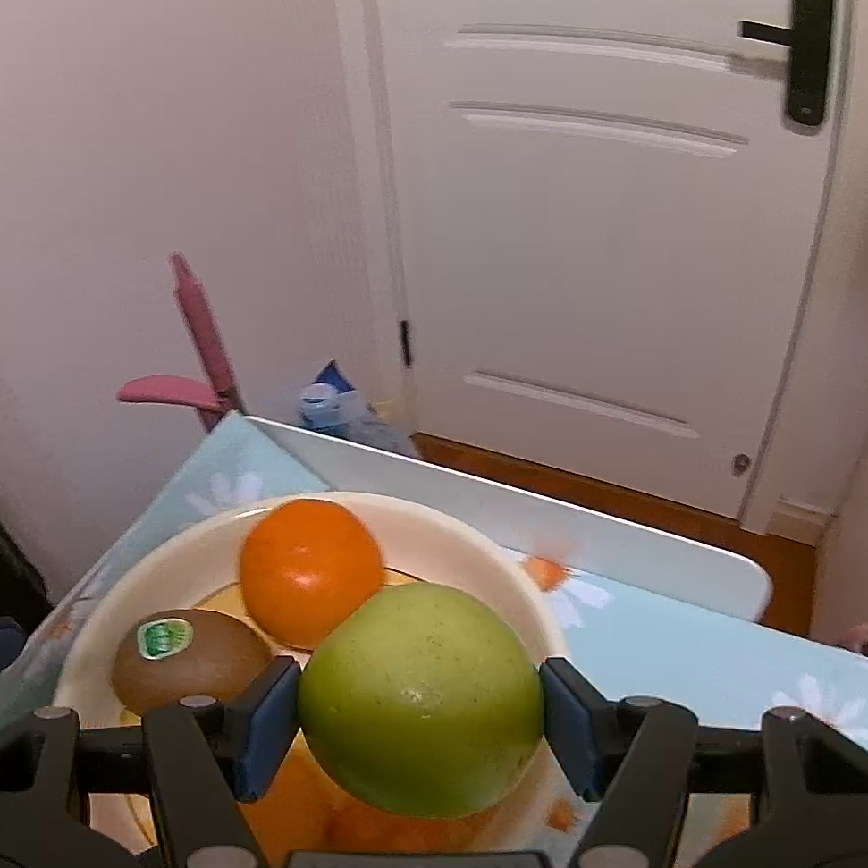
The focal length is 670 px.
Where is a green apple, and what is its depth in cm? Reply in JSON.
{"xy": [417, 703], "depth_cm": 11.5}
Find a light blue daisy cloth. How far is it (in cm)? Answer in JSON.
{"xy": [720, 654], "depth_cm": 26.2}
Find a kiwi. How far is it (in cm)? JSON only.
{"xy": [174, 654], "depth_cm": 23.6}
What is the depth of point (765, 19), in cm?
64.7
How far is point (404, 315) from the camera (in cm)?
134.1
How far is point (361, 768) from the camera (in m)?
0.119
